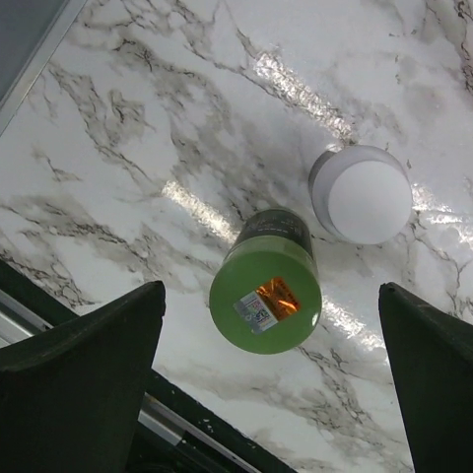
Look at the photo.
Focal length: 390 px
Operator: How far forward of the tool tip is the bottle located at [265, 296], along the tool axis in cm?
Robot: 0.7
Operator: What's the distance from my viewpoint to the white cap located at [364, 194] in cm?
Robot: 17.3
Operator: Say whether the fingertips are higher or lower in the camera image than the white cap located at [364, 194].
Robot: lower
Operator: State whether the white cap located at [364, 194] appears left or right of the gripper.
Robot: right
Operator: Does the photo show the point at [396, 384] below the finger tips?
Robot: yes
